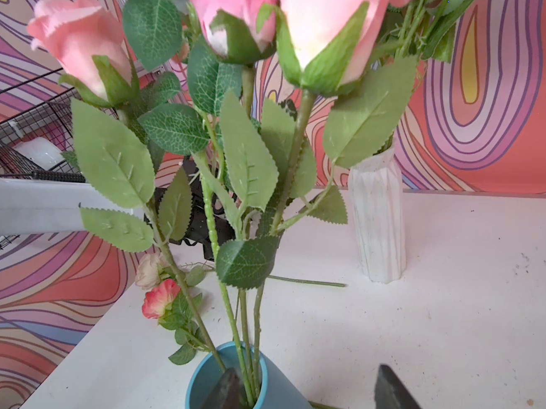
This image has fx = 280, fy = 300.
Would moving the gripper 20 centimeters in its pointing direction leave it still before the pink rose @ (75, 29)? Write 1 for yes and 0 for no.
0
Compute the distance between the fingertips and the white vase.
Around 33.1 centimeters, I'd say.
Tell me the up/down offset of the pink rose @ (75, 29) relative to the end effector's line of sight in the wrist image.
You need 10.9 centimeters up.
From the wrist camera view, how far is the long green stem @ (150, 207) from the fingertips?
I'd put it at 17.1 centimeters.
